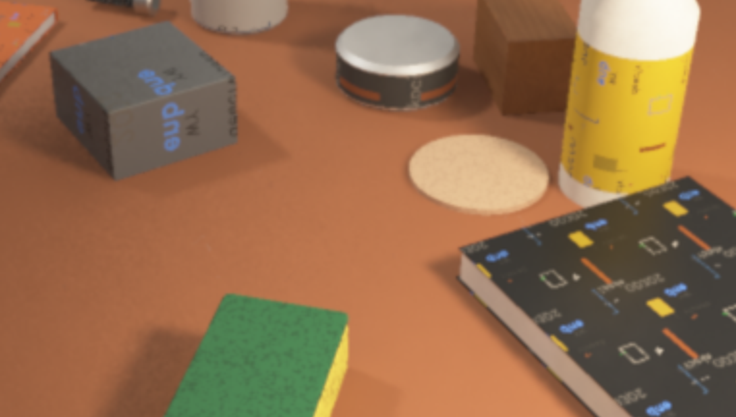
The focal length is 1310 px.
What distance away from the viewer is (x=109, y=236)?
0.761 m

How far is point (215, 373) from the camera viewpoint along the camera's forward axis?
614 mm

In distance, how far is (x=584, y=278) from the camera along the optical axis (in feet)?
2.321

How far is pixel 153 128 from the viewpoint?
2.643 ft

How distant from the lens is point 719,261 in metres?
0.724

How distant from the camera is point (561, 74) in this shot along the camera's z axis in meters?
0.878

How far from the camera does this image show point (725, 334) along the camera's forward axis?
2.207ft

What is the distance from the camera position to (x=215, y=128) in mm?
834
